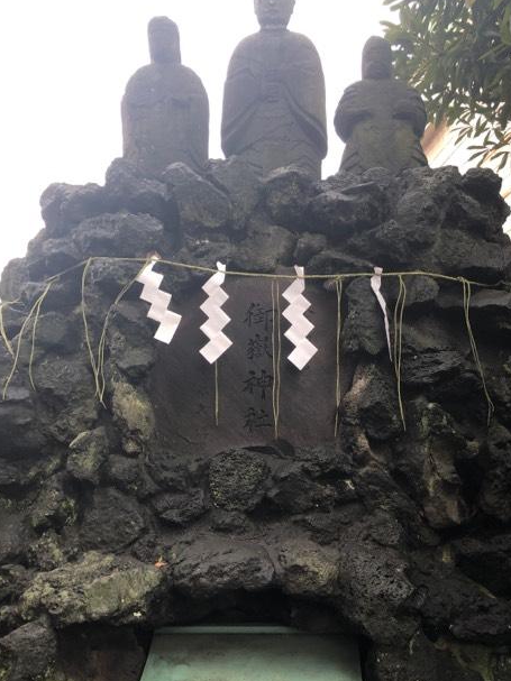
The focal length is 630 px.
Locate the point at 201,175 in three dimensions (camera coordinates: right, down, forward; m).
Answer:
(-0.48, -1.46, 5.74)

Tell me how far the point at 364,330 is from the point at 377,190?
134 cm

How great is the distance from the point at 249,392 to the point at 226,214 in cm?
163

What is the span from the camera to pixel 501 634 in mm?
4098

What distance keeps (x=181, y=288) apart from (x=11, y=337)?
1.46 meters

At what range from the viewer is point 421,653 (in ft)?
13.2

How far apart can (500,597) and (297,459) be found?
5.86 ft

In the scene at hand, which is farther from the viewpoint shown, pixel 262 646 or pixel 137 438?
pixel 137 438

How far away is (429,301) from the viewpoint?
210 inches

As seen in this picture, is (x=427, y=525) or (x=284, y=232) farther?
(x=284, y=232)

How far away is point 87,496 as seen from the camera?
4.73 m

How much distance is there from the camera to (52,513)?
14.8ft

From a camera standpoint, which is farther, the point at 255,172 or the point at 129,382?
the point at 255,172

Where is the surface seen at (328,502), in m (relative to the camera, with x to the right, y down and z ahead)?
(0.56, 1.23, 4.68)

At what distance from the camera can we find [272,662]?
3939 mm

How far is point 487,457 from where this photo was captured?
182 inches

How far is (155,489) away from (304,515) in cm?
116

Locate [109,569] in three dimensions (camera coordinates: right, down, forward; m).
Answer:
(-1.00, 1.57, 4.19)

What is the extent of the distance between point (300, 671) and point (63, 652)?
5.17ft

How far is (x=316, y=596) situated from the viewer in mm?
4113

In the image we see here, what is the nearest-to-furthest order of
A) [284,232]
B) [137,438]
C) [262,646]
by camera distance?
[262,646] < [137,438] < [284,232]

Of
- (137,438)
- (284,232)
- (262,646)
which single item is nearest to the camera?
(262,646)

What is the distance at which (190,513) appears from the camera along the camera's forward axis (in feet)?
15.3
